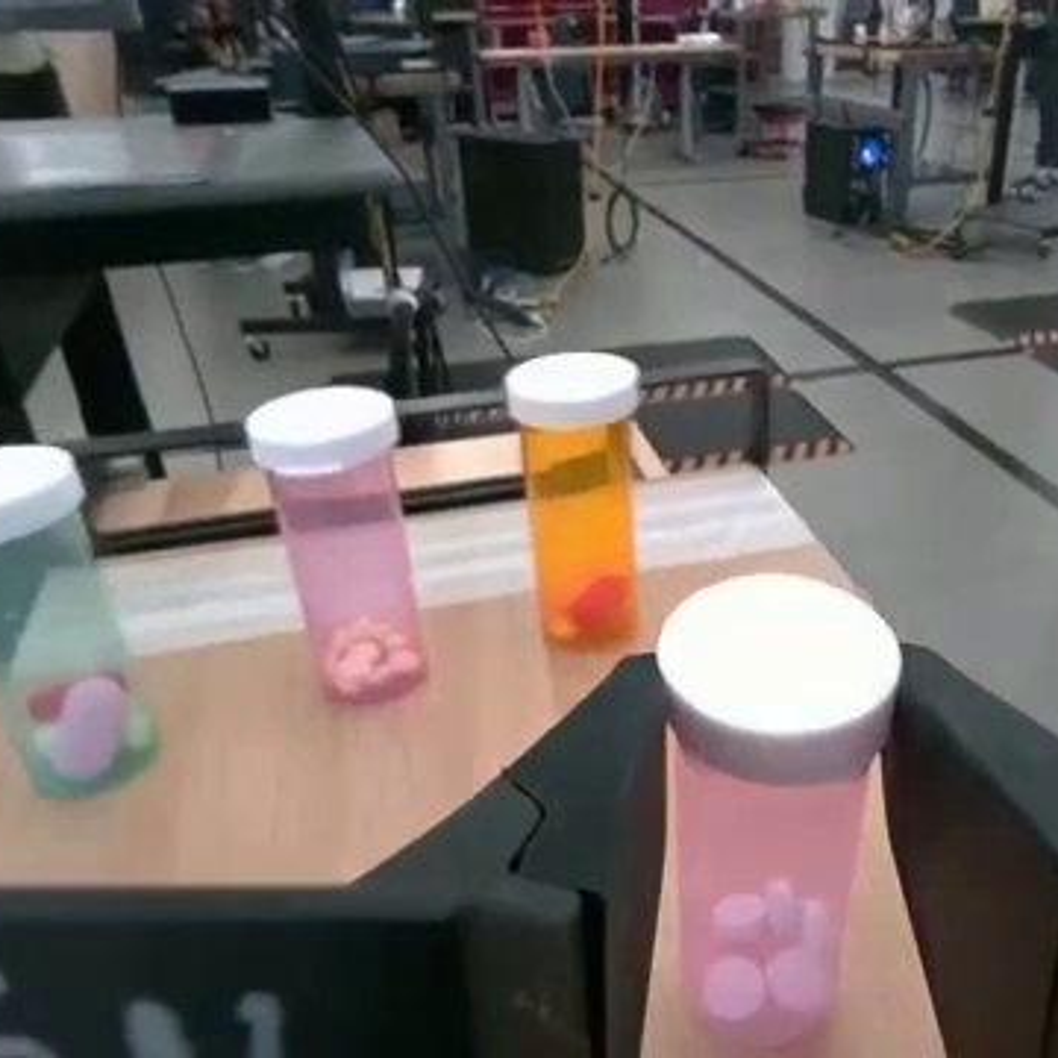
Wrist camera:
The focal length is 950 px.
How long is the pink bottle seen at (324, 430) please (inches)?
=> Probably 2.6 inches.
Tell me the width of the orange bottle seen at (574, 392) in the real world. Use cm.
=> The orange bottle seen at (574, 392): about 2.2 centimetres.
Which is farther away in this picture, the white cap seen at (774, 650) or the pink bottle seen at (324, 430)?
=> The farther one is the pink bottle.
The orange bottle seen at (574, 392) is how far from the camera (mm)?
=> Roughly 189 millimetres from the viewpoint.
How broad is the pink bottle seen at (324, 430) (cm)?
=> Around 2.3 centimetres across.
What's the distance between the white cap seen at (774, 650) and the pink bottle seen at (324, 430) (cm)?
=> Roughly 10.6 centimetres.
